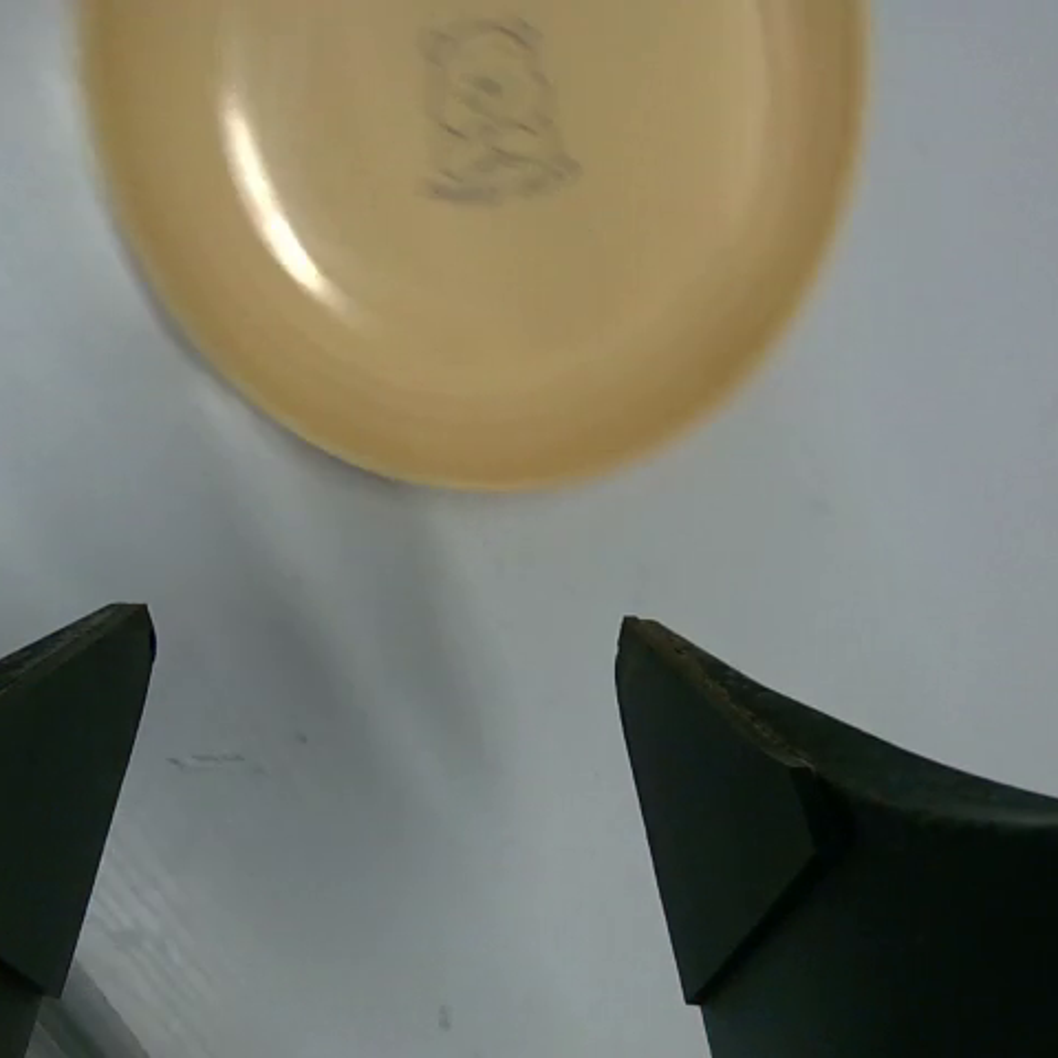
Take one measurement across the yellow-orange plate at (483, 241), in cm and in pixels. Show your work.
Physical span ≈ 19.2 cm
Edges: (133, 244), (825, 244)
Apparent span = 825 - 133 = 692 px
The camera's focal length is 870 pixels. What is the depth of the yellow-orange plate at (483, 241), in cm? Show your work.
Depth = focal length * physical span / apparent span = 870 * 19.2 / 692 = 24.1 cm
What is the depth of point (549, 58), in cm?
23.4
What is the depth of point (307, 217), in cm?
22.7
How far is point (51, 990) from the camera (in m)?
0.114
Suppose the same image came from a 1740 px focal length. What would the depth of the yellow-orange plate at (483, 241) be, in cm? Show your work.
Depth = focal length * physical span / apparent span = 1740 * 19.2 / 692 = 48.3 cm
